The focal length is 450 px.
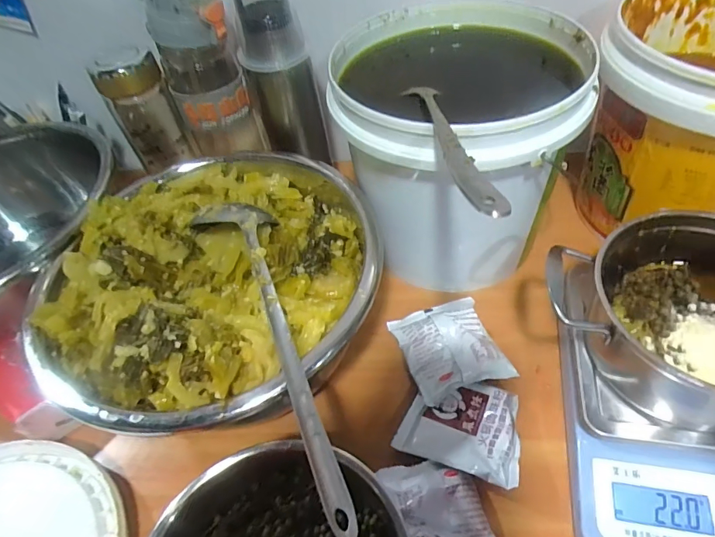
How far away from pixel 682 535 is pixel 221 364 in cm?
31.8

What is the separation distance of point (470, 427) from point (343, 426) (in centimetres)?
10.3

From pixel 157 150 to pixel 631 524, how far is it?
604 millimetres

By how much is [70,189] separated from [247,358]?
1.039 ft

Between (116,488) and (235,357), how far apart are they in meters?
0.17

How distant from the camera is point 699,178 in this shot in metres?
0.34

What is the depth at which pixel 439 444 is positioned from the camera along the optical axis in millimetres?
342

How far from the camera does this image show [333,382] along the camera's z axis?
0.40 m

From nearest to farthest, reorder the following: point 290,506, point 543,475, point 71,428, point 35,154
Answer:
point 290,506 → point 543,475 → point 71,428 → point 35,154

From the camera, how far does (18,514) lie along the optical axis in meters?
0.42

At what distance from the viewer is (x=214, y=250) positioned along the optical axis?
0.37m

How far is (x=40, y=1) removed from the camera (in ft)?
1.64

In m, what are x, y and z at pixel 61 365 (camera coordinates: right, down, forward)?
(-0.202, 0.067, 0.323)

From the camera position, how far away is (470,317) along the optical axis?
1.320ft

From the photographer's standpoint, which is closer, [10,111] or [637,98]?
[637,98]

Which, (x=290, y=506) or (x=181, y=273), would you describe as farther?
(x=181, y=273)

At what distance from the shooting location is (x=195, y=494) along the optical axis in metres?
0.29

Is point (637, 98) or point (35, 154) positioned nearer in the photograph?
point (637, 98)

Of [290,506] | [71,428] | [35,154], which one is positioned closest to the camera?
[290,506]

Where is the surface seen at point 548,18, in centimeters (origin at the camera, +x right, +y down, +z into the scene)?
(16.9, -22.0, 38.6)

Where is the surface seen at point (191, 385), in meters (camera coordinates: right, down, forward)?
(-0.105, 0.074, 0.296)

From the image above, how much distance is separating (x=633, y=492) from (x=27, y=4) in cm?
71.2

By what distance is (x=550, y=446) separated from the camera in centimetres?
34.7
